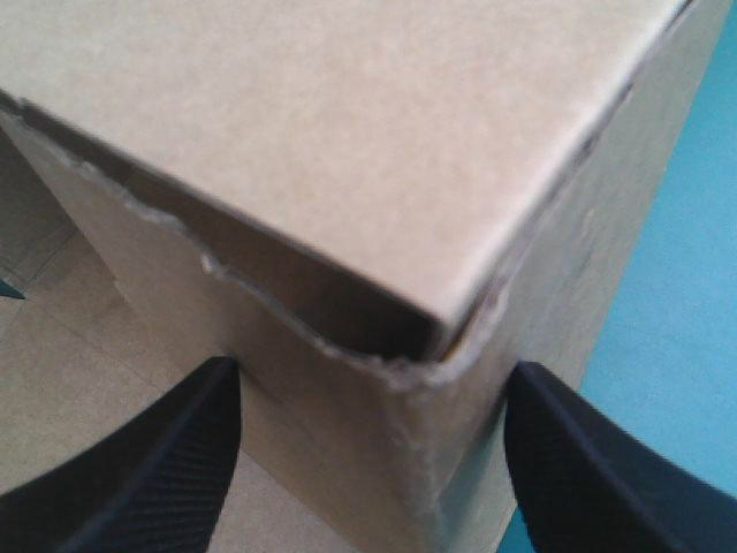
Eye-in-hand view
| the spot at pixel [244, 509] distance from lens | 9.9 inches |
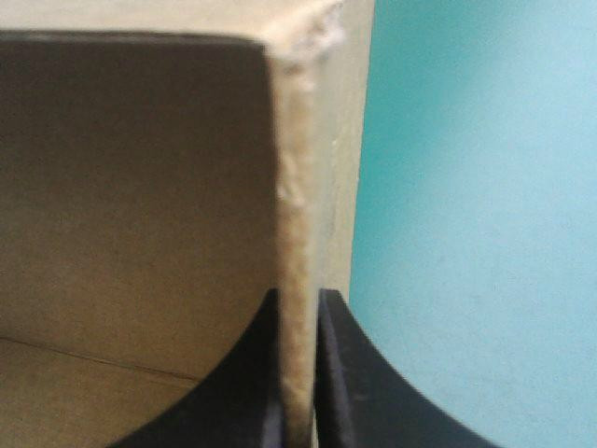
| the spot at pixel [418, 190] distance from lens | 11.5 inches |
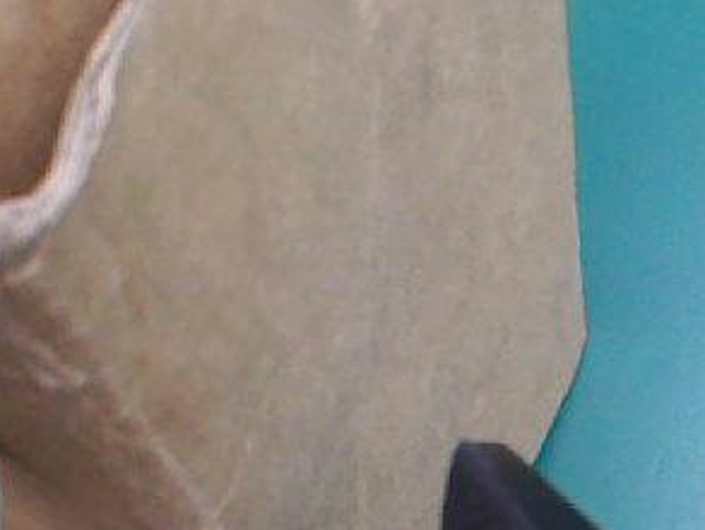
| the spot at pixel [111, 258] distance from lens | 3.5 inches |
